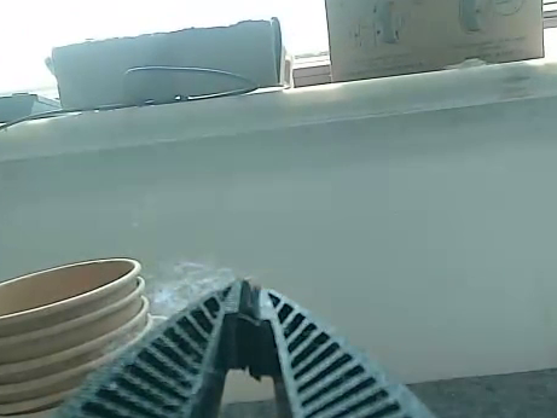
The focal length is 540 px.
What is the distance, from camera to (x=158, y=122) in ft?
1.48

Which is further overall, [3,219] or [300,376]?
[3,219]

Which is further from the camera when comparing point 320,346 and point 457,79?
point 457,79

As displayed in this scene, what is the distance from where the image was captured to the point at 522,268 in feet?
1.55

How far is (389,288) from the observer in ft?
1.58

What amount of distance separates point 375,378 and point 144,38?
409mm

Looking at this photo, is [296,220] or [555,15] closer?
[296,220]

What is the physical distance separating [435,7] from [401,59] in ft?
0.17

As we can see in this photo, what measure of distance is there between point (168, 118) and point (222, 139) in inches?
1.93

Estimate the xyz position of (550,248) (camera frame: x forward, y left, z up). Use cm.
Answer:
(47.0, -23.5, -3.4)

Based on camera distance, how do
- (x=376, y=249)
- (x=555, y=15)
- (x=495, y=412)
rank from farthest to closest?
(x=555, y=15)
(x=376, y=249)
(x=495, y=412)

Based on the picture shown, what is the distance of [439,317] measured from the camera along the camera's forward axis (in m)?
0.48

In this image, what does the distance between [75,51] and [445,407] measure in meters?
0.42

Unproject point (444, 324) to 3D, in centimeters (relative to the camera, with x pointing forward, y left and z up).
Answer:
(48.3, -14.6, -10.2)

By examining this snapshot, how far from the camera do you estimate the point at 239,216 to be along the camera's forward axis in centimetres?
47.7

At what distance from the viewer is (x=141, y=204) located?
48.0 centimetres

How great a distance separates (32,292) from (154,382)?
17.6 centimetres

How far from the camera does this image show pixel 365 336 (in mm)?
488

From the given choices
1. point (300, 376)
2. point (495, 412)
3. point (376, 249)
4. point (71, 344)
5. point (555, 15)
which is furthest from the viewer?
point (555, 15)

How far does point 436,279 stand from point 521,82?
17.8 cm

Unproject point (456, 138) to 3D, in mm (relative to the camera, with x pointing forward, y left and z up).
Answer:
(460, -151, 60)

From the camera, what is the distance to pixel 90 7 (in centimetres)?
81.7

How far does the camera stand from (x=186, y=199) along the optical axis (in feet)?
1.57
